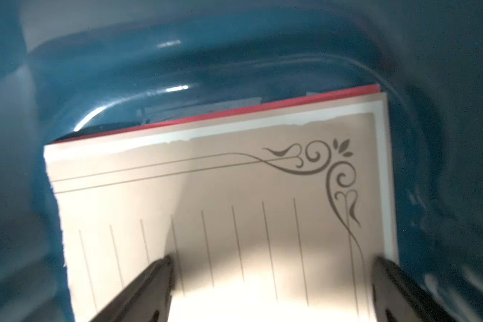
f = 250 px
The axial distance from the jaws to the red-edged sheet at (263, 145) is 0.017 metres.
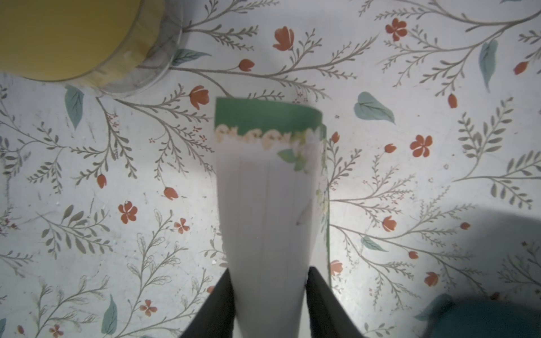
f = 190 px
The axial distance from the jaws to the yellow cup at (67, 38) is 0.033 metres.
